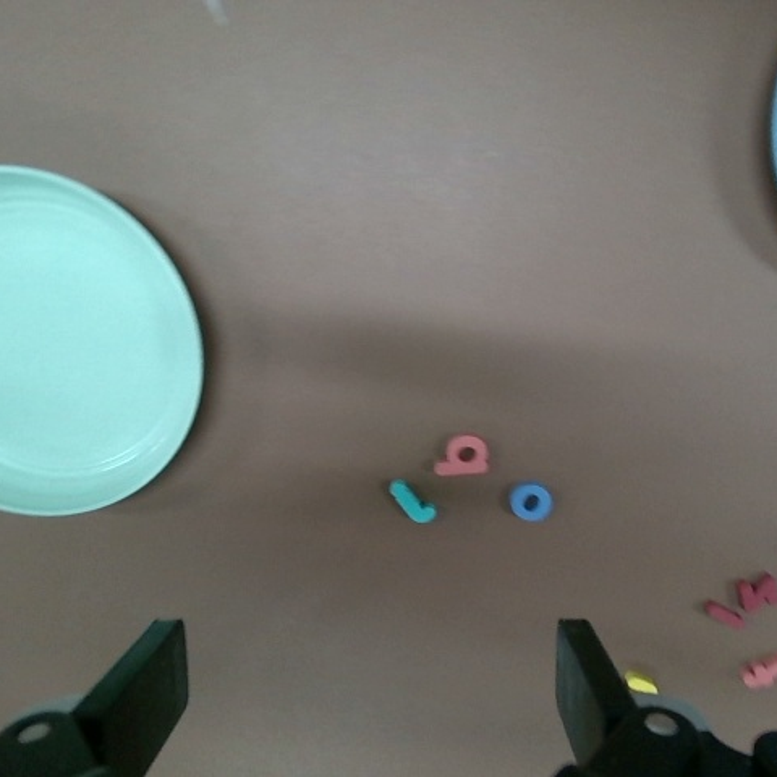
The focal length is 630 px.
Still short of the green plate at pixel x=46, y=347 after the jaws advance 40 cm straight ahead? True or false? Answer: False
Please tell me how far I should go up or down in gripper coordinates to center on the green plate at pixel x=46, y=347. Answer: Up by 7.3 cm
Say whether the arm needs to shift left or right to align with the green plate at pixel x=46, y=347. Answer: left
